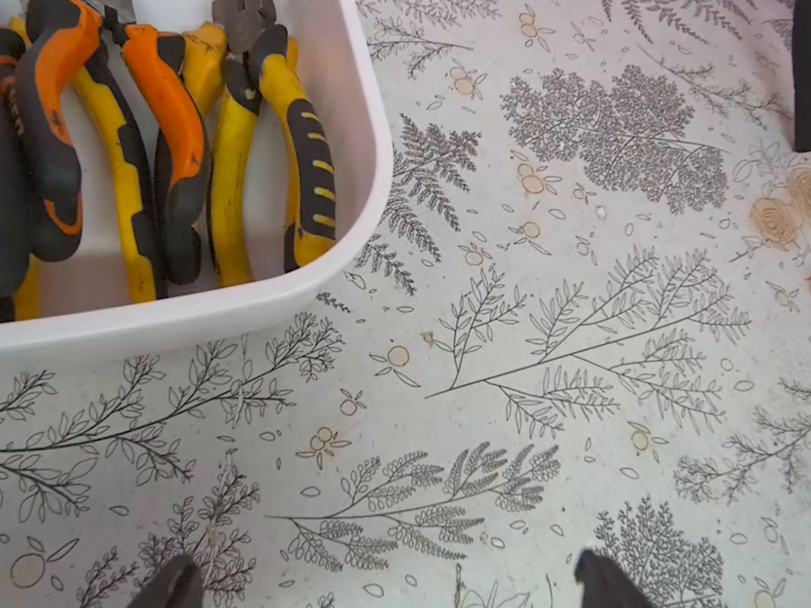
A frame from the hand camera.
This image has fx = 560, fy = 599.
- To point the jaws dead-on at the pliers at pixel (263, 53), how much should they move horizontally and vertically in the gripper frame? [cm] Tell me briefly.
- You'd move 5.4 centimeters left and 5.8 centimeters up.
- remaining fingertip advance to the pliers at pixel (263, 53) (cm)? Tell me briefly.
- 15.6 centimeters in the pointing direction.
